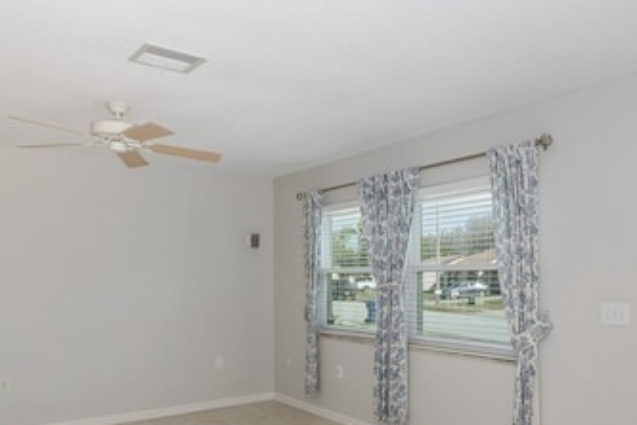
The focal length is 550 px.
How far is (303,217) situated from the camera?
19.9 ft

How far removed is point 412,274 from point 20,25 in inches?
123

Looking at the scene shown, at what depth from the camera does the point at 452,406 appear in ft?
13.3

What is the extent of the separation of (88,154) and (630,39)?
473cm

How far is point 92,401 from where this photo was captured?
5.48 meters

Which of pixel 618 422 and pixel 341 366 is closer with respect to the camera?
pixel 618 422

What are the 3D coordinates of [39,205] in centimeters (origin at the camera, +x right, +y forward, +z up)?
(-249, 548, 2)

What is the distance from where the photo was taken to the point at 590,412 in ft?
10.1

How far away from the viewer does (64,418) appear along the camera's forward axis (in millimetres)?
5341

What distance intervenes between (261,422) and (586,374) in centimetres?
335

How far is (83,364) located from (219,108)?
3.02m

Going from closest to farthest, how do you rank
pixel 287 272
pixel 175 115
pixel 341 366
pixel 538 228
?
pixel 538 228, pixel 175 115, pixel 341 366, pixel 287 272

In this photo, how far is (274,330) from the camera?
6.51 m

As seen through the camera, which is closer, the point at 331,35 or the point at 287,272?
the point at 331,35

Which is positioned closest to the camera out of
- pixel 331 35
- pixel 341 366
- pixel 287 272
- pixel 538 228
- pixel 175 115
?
pixel 331 35

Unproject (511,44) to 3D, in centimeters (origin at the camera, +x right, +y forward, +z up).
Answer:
(100, 282, 85)

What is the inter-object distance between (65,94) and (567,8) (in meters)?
3.04

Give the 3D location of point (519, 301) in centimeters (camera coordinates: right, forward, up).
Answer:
(135, 348, -59)

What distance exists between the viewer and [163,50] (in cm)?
310

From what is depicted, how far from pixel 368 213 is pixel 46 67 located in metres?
2.61

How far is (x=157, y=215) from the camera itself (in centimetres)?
600

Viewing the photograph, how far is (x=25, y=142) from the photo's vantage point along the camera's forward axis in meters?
5.24

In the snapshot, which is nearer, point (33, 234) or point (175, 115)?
point (175, 115)
